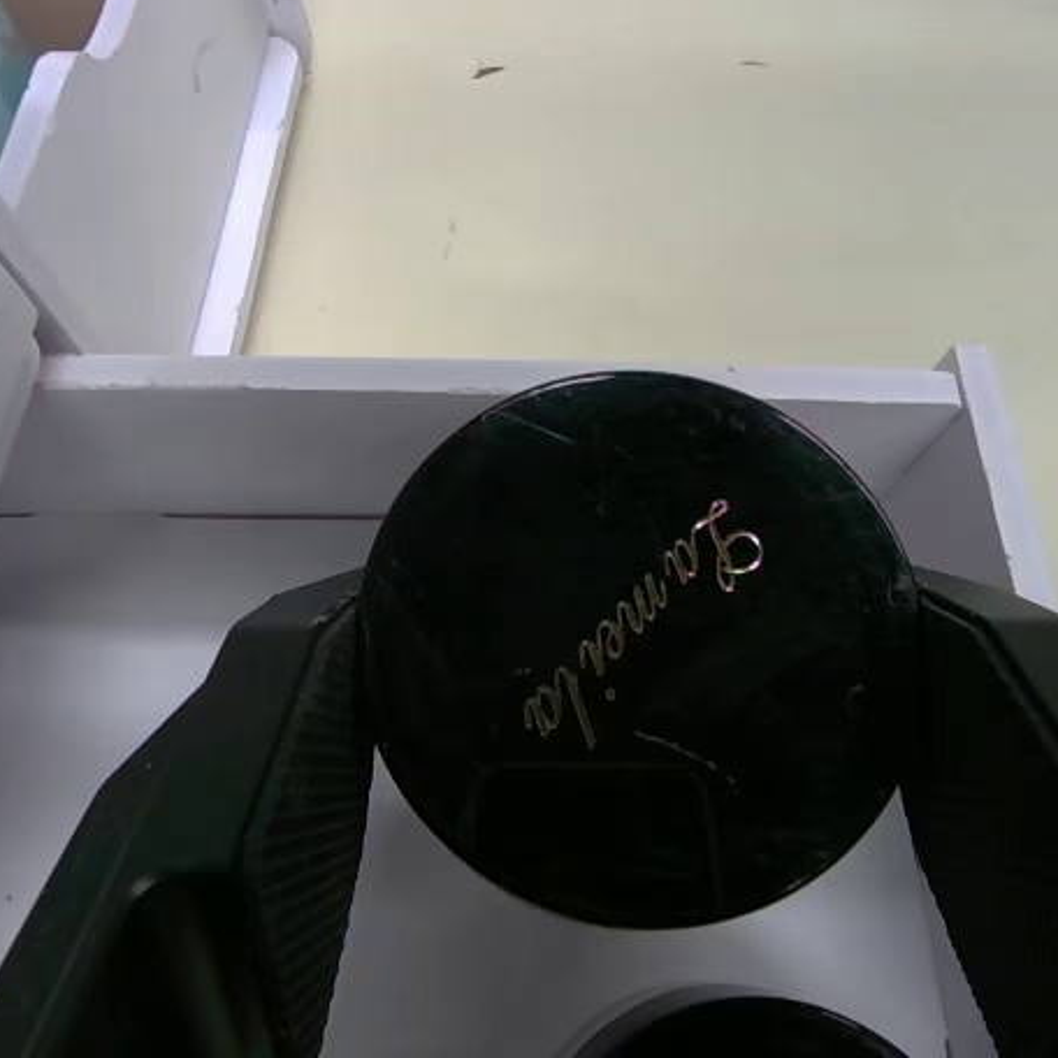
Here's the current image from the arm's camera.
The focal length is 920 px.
* **the black compact seen at (639, 643) width, estimated:** 4.8cm
* **the black compact seen at (639, 643) depth (from camera):** 7.8cm
